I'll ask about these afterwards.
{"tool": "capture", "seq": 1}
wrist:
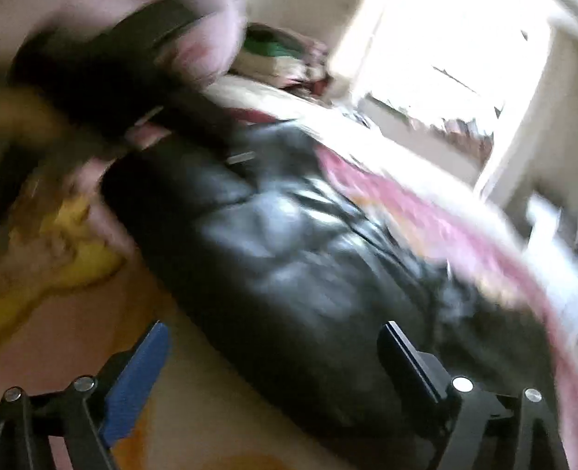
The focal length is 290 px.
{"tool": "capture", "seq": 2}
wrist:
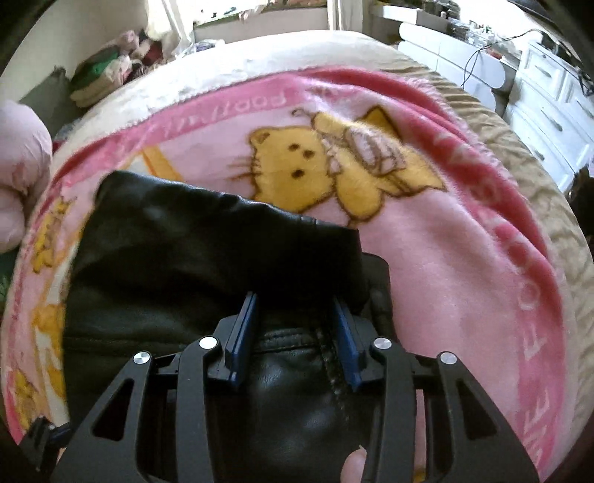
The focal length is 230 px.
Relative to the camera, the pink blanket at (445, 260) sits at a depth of 15 cm.
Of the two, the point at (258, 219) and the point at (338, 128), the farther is the point at (338, 128).
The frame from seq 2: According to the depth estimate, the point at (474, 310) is 13 cm from the camera.
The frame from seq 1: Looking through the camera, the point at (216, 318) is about 16 cm away.
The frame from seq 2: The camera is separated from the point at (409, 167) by 20 cm.
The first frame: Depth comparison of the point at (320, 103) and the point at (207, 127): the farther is the point at (320, 103).
